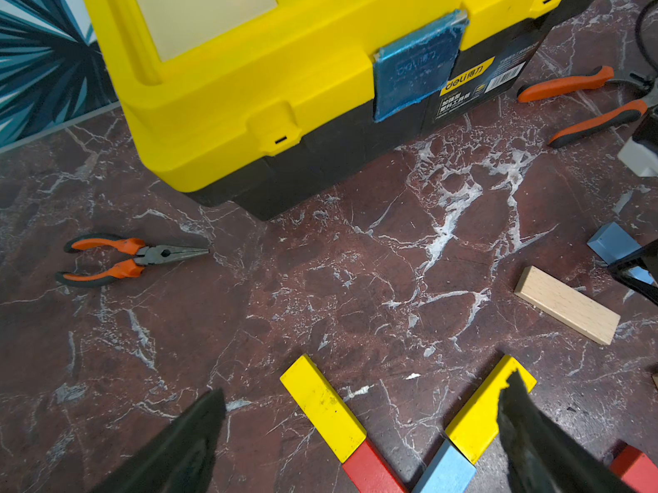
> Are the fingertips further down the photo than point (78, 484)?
No.
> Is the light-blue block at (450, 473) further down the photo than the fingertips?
Yes.
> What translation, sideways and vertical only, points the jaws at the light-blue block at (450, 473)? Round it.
Right 0.08 m and down 0.19 m.
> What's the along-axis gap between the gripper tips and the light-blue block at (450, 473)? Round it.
0.07 m.
